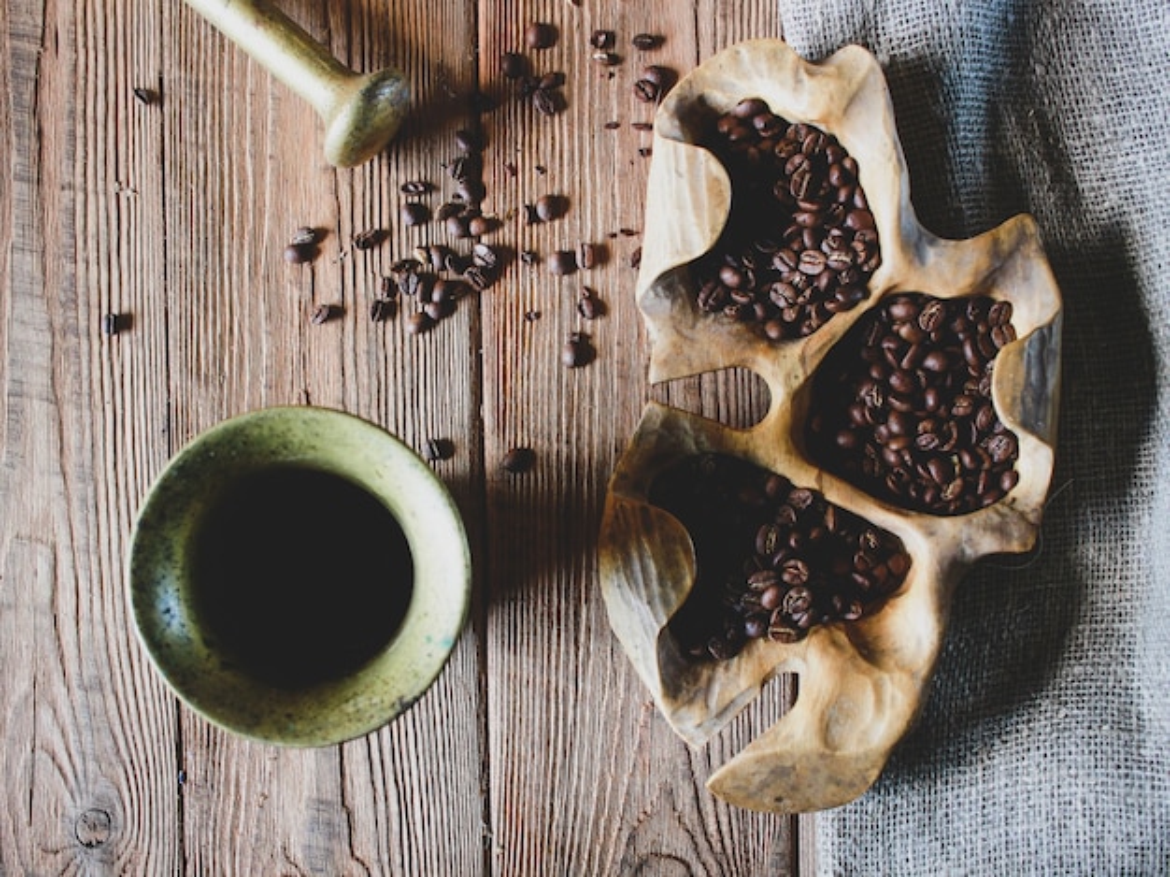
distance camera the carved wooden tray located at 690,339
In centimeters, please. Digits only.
61.1
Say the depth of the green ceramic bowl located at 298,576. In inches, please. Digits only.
24.1
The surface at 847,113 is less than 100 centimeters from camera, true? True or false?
True.
